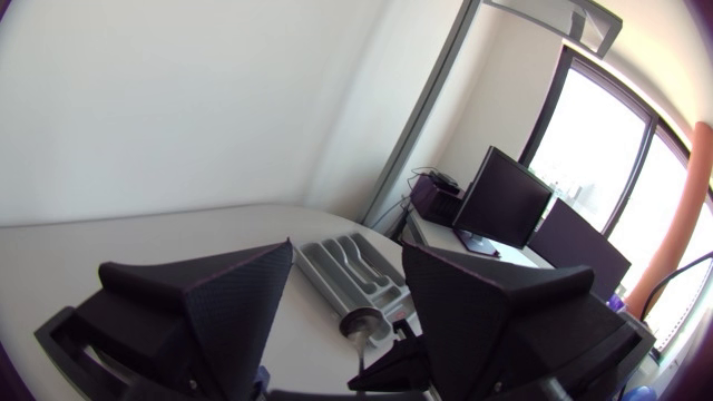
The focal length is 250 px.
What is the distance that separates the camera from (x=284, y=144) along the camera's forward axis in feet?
2.765

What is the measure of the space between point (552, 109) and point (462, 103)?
838 millimetres

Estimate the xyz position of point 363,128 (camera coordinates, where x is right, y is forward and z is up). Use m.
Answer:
(0.079, 1.118, 0.239)

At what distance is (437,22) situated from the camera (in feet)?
3.488

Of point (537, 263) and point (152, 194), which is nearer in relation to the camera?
point (152, 194)

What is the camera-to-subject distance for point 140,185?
517mm

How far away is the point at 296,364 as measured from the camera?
1.336ft

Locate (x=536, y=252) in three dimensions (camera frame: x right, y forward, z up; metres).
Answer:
(1.262, 1.280, -0.468)

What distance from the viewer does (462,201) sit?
116.5cm

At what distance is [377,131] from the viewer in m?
1.213

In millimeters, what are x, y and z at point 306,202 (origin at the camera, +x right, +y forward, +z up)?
(-174, 1110, -91)

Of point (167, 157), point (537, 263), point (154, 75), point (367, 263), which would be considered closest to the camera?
point (154, 75)

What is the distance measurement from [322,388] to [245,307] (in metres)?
0.484

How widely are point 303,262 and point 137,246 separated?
45.4 cm

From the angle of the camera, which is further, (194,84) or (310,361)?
(194,84)

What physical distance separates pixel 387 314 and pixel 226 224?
0.537 metres

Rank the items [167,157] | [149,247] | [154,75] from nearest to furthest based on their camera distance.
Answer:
[154,75] < [149,247] < [167,157]

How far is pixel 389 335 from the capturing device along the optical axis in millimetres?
536

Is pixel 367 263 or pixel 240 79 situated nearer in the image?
pixel 240 79

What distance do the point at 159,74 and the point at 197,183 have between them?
346mm

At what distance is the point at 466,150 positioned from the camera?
202.1cm

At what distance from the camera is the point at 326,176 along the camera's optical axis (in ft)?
3.666

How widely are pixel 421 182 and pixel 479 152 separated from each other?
2.865ft
